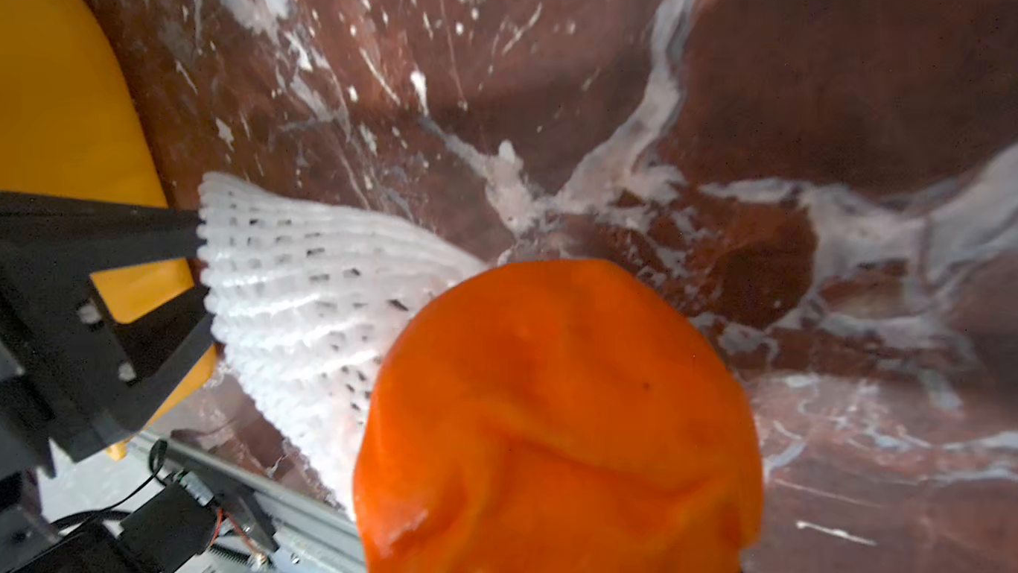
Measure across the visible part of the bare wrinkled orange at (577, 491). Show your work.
Physical span ≈ 6.3 cm
Edge pixels: (356, 507), (761, 478)
Span in the image = √((761 - 356)² + (507 - 478)²) = 406 px
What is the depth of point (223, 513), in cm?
45.6
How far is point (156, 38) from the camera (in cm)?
18.8
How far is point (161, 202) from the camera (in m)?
0.238
